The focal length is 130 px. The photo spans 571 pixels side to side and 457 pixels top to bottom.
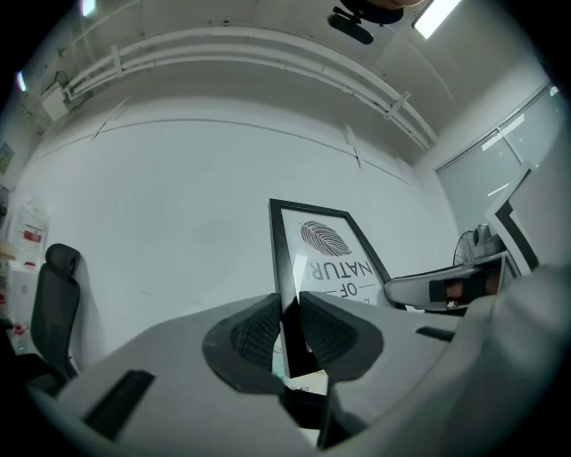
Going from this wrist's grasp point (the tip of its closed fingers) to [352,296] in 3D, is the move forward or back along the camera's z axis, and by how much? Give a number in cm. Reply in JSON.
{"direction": "forward", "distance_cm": 2.2}

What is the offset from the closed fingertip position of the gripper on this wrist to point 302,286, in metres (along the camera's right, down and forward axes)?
(0.008, 0.006, 0.018)

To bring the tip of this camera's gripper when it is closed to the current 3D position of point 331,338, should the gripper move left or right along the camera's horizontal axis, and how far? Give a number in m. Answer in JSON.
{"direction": "right", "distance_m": 0.020}

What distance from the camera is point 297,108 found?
3.537 ft

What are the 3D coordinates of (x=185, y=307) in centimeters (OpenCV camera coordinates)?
(-41.0, 32.7, 42.7)

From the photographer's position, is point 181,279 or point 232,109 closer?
point 181,279

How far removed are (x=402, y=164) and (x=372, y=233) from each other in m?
1.52

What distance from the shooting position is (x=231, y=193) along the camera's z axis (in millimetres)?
627

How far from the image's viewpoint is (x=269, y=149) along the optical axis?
2.565 ft

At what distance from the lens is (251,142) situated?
0.76 m

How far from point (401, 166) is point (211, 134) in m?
2.17

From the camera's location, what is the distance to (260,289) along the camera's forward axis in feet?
1.76

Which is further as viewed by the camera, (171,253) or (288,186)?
(288,186)

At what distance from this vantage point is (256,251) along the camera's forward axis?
58.1cm

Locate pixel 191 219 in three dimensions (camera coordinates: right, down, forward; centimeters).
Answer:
(-42.7, -3.8, 53.8)

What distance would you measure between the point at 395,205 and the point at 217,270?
1423 mm

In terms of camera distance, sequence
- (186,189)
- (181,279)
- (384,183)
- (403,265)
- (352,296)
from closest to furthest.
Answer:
1. (352,296)
2. (181,279)
3. (186,189)
4. (403,265)
5. (384,183)

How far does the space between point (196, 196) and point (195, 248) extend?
0.25m

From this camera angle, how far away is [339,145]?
101.8 centimetres

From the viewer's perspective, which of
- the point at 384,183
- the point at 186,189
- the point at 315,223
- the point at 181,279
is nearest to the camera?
the point at 315,223

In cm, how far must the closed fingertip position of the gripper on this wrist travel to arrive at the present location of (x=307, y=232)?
7.8

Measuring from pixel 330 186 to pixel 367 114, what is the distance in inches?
62.35

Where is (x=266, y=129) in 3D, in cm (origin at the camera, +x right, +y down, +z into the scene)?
(-13.8, -70.1, 83.6)

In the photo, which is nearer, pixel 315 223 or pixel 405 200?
pixel 315 223

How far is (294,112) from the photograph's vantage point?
1.03m

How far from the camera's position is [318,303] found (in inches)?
3.42

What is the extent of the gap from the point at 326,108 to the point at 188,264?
6.528ft
